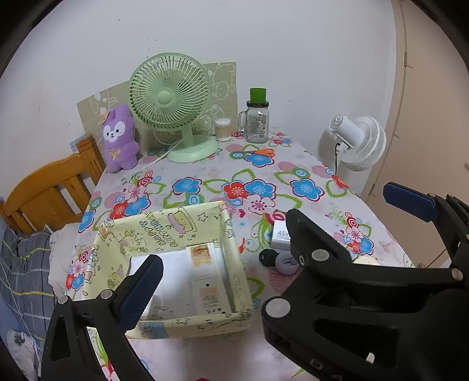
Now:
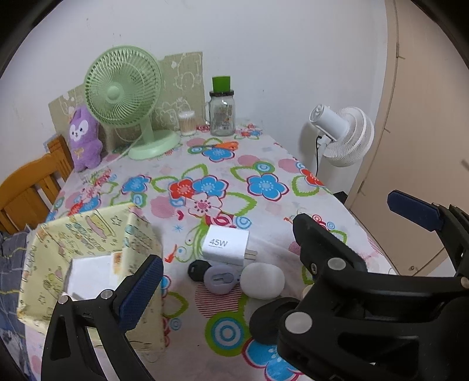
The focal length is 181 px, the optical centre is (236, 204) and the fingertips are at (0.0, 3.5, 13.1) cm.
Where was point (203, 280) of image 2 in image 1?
[275, 264]
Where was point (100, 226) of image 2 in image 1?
[183, 222]
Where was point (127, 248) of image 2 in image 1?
[232, 238]
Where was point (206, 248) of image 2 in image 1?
[276, 239]
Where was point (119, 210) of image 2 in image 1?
[208, 208]
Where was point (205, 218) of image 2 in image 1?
[265, 215]
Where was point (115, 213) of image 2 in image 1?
[203, 210]
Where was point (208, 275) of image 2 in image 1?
[279, 260]
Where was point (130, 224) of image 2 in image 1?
[227, 218]
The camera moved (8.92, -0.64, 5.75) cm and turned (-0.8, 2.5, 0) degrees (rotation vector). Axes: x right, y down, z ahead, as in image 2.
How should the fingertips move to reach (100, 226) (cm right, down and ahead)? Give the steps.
In image 1: (183, 222)
Lens distortion: too large to triangulate
Estimated depth ≈ 18.1 cm
Right of the camera ≈ -17.2 cm
Down from the camera ≈ 2.7 cm
Offset = (right, down, depth) - fingertips = (-17.2, 2.7, 18.1) - (0.0, 3.5, 13.1) = (-17.2, -0.8, 5.0) cm
Would closing now pinch that exact spot? no
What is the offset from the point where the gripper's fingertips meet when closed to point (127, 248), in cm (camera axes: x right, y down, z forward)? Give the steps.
In image 1: (232, 238)
Lens distortion: too large to triangulate
Estimated depth ≈ 14.2 cm
Right of the camera ≈ -10.2 cm
Down from the camera ≈ 4.1 cm
Offset = (right, down, depth) - fingertips = (-10.2, 4.1, 14.2) - (0.0, 3.5, 13.1) = (-10.2, 0.6, 1.1) cm
Would closing now pinch that exact spot? no
